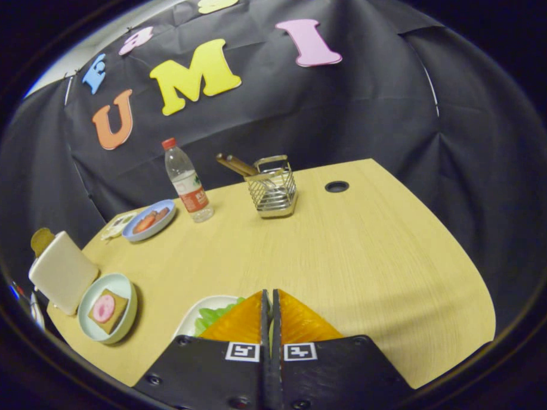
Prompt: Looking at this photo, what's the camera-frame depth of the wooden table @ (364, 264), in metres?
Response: Roughly 0.214 metres.

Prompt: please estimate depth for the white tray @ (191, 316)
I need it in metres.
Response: Roughly 0.187 metres.

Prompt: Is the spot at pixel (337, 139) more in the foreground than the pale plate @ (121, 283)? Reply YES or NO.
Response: NO.

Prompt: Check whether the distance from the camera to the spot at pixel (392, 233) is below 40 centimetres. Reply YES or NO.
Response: YES.

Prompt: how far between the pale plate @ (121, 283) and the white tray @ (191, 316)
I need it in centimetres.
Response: Roughly 22.7 centimetres.

